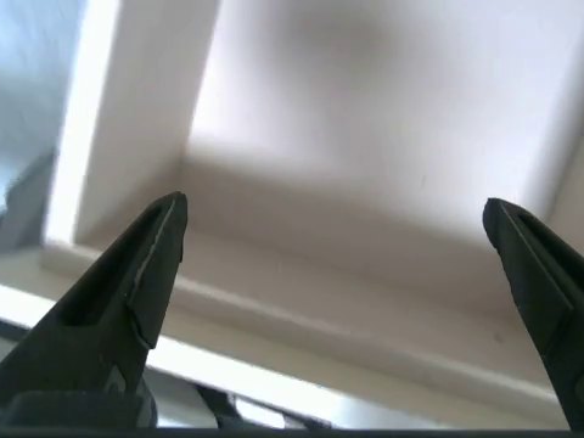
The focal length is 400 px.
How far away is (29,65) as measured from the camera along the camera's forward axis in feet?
2.433

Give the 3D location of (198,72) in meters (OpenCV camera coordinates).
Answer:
(-0.081, -0.128, 0.349)

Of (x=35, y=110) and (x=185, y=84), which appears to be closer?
(x=185, y=84)

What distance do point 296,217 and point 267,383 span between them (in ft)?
0.605

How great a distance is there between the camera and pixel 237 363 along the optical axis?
0.197 m

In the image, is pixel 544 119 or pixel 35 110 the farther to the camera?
pixel 35 110

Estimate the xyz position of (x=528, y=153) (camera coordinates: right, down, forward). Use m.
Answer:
(0.199, -0.055, 0.324)

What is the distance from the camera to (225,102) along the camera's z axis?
1.166 ft

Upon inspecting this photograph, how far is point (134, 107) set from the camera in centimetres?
28.5

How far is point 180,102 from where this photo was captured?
0.338 metres

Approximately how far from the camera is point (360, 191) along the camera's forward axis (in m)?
0.349

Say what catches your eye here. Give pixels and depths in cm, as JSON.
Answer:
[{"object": "open drawer", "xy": [386, 122], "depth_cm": 33.8}]

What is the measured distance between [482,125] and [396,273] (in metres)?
0.146

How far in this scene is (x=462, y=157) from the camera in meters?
0.333

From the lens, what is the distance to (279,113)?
1.147ft

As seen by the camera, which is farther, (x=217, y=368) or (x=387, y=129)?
(x=387, y=129)

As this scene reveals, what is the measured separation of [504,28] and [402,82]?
0.090 metres

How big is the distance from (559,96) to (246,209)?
28.0 centimetres
